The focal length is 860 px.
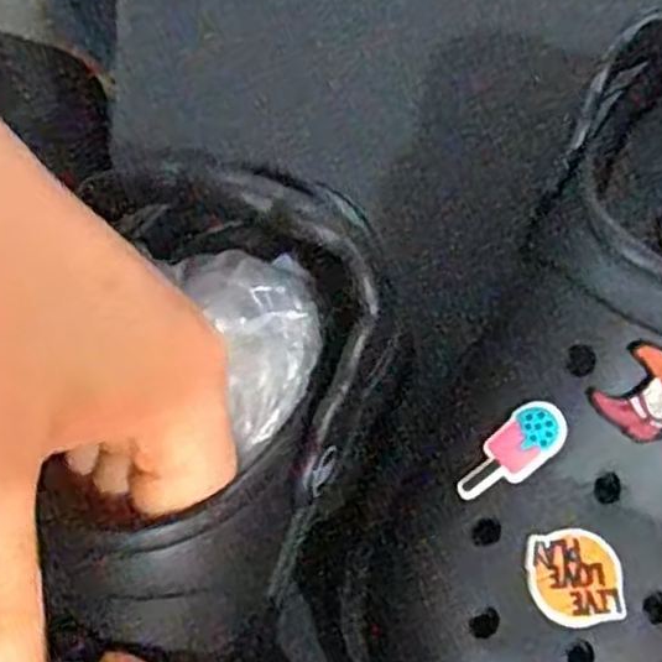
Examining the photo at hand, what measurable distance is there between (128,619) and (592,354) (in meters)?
0.130

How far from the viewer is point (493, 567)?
21.3cm

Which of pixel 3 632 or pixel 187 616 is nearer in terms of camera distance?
pixel 3 632

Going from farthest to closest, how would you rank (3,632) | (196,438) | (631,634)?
(631,634) > (196,438) > (3,632)

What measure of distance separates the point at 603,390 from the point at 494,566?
52 millimetres

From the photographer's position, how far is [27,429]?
0.527ft

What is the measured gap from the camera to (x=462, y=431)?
0.222 meters

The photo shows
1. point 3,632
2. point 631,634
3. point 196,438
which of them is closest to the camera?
point 3,632

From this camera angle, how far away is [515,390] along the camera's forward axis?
8.76 inches

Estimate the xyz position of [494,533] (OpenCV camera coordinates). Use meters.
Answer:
(0.041, 0.051, 0.214)

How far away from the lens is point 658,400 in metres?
0.213

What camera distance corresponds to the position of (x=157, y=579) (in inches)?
7.40

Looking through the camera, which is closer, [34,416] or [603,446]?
[34,416]

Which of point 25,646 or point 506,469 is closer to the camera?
point 25,646

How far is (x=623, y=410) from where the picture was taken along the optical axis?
0.214m

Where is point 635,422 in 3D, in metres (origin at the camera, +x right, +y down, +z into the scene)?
(0.077, 0.023, 0.214)

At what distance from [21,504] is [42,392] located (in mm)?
22

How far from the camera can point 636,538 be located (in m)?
0.214

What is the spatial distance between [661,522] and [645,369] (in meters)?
0.039

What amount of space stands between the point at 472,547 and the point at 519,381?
44 mm

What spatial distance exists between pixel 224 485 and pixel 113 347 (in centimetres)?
4.4

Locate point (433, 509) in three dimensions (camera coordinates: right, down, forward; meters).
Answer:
(0.026, 0.046, 0.218)

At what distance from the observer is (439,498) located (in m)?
0.218
